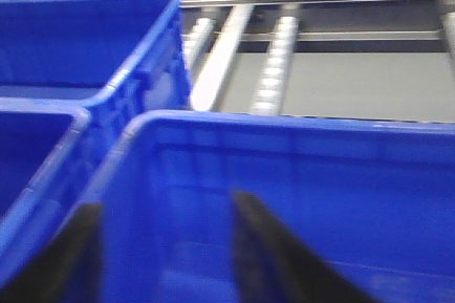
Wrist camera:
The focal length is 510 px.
the blue box at pixel (391, 200) lateral offset from jaws	Right 0.19 meters
the blue box at pixel (391, 200) along-axis offset from fingertips	0.27 meters
